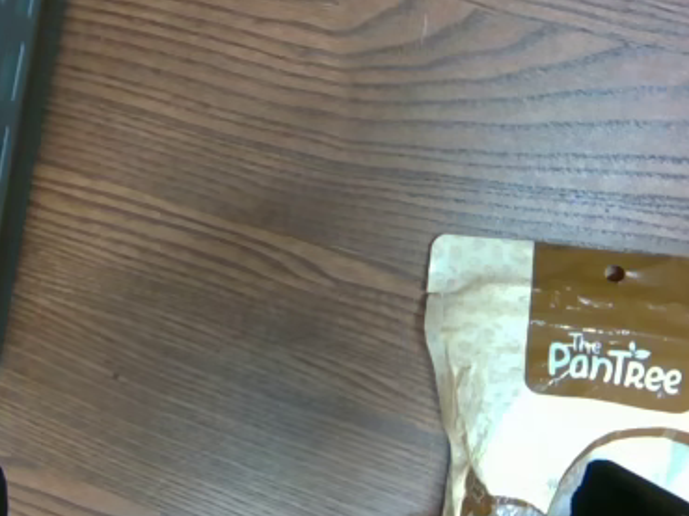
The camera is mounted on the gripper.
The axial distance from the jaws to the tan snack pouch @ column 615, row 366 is 0.134 metres.
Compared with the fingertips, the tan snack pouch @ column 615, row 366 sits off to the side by 0.137 metres to the right.
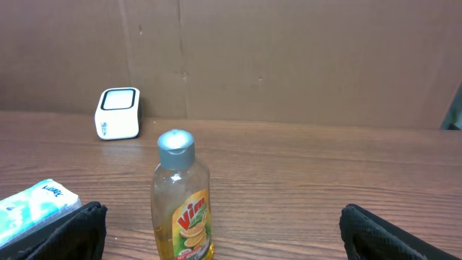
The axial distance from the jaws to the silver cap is 0.094 metres.
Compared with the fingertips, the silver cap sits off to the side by 0.043 metres to the left.
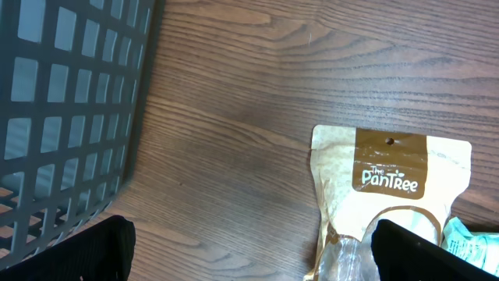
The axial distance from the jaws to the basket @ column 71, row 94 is 0.109 metres.
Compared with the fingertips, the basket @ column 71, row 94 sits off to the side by 0.130 metres to the left.
